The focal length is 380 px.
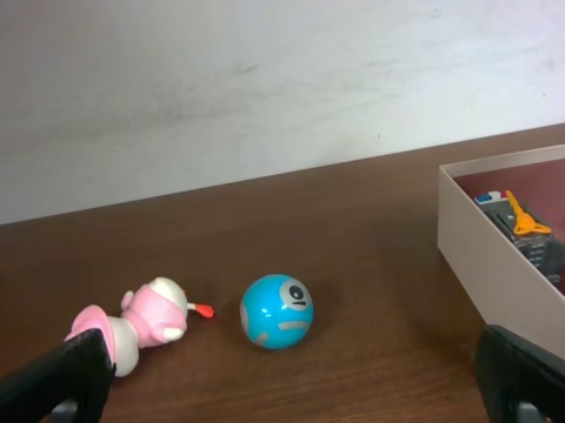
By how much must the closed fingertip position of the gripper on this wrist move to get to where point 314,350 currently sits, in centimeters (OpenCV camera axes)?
(2.4, 7.9, 21.4)

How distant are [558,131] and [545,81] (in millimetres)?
79

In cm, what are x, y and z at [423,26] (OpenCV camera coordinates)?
(20.0, -26.3, 53.2)

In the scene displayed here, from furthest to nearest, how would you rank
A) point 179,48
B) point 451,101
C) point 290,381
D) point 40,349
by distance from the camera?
point 451,101, point 179,48, point 40,349, point 290,381

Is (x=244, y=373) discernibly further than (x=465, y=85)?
No

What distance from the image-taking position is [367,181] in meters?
0.550

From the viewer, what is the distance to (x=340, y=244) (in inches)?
16.90

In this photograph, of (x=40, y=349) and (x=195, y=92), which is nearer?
(x=40, y=349)

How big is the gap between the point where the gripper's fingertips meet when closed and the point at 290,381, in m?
0.215

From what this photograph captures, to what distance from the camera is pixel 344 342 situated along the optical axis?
1.017 ft

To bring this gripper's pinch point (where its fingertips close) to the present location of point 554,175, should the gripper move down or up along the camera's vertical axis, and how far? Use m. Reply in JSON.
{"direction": "up", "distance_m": 0.067}

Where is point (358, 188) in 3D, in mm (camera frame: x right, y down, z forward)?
(108, -32, 537)

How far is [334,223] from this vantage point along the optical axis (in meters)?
0.469

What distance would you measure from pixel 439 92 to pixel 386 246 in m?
0.304

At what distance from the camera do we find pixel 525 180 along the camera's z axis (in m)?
0.339

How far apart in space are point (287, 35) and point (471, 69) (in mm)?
279

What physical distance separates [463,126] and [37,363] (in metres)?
0.648

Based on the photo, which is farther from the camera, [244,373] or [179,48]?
[179,48]

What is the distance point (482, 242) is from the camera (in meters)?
0.281

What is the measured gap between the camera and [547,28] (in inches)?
21.05

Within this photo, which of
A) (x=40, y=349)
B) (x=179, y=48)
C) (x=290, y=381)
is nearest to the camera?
(x=290, y=381)

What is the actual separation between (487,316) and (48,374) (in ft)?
1.004

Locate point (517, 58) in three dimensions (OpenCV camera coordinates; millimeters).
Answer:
(351, -230, 553)

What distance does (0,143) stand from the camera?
0.606 m

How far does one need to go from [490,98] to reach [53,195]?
72.5cm

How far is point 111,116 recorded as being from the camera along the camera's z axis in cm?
58.7

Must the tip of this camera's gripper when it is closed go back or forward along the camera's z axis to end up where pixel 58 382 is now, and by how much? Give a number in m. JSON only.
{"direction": "back", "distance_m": 0.019}
